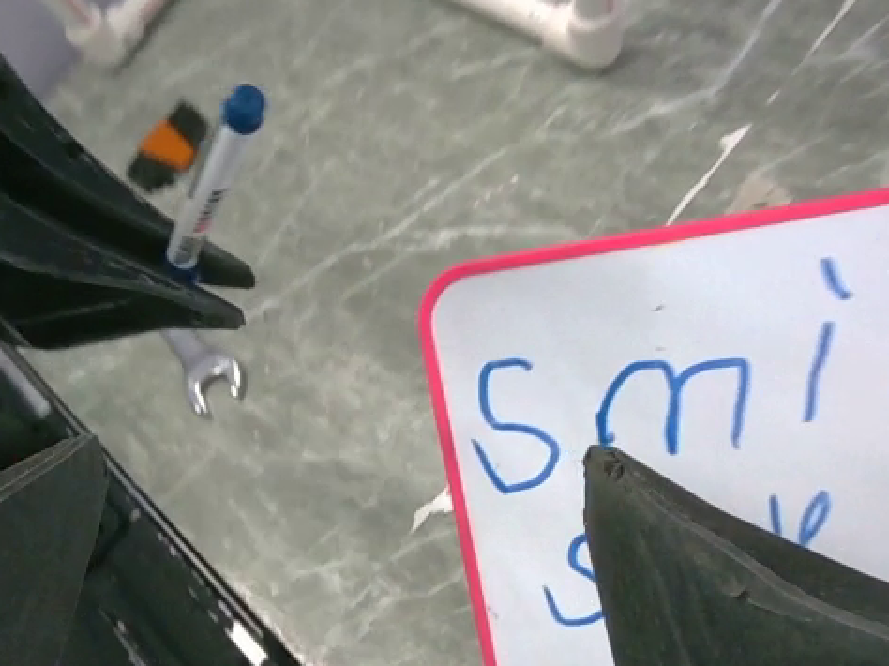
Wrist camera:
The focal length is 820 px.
Q1. Side offset from my fingertips to the small blue cap at column 252, row 111?
[A] left by 22 millimetres
[B] right by 22 millimetres
A1. [A] left by 22 millimetres

Q2. Quick sanity check: is the whiteboard at column 859, row 359 closer than 500 millimetres to the end effector tips?
[A] No
[B] Yes
A2. [B] Yes

Q3. Check whether the wrench at column 207, row 361 sits less than 190 millimetres away from the jaw tips.
[A] Yes
[B] No
A3. [B] No

Q4. 200 millimetres forward along the gripper axis — would that still leave it short of the small blue cap at column 252, row 111?
[A] Yes
[B] No
A4. [B] No

